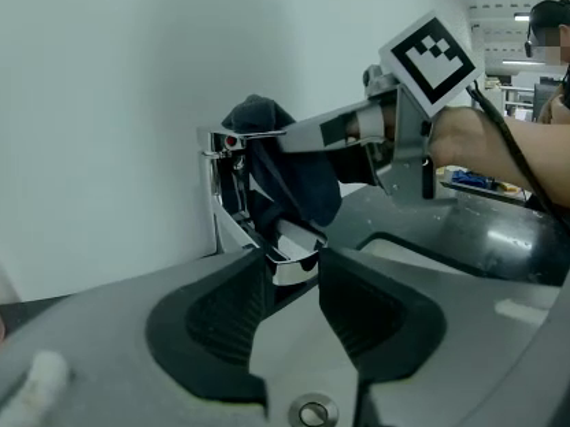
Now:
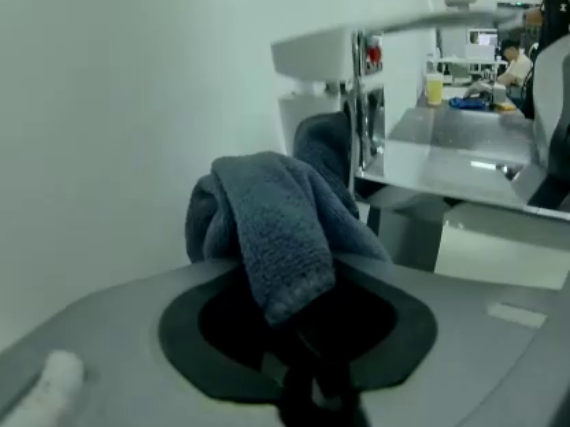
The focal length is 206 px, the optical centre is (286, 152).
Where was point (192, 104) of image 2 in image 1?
[169, 144]
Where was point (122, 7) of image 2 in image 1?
[143, 93]
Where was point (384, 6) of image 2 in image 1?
hidden
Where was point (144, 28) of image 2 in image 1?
[152, 104]
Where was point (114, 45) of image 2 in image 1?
[137, 111]
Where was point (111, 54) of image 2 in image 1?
[135, 115]
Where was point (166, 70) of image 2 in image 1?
[159, 126]
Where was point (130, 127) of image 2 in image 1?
[136, 149]
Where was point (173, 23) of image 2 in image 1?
[167, 103]
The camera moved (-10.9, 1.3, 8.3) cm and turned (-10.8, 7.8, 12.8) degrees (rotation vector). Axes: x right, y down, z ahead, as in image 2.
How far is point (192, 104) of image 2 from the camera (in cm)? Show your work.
Match in image 1: (169, 144)
Lens distortion: too large to triangulate
Depth ~ 10.9 cm
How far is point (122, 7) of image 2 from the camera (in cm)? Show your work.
Match in image 1: (143, 93)
Lens distortion: too large to triangulate
Depth ~ 7.0 cm
